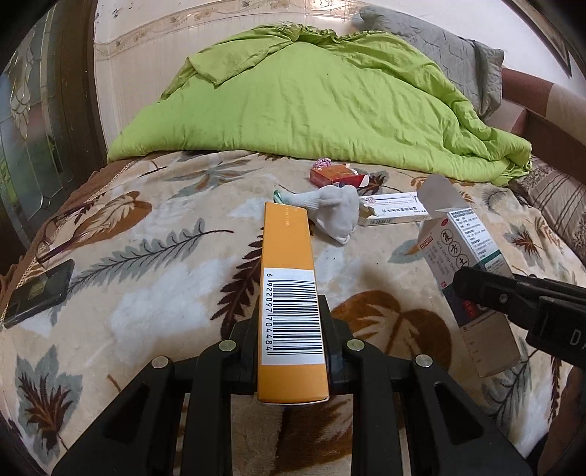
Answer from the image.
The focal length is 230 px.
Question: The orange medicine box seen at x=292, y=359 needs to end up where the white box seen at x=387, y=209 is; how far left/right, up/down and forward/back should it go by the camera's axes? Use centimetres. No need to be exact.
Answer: 13 centimetres to the right, then 9 centimetres up, then 20 centimetres forward

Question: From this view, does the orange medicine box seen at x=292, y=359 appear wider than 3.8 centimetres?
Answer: Nope

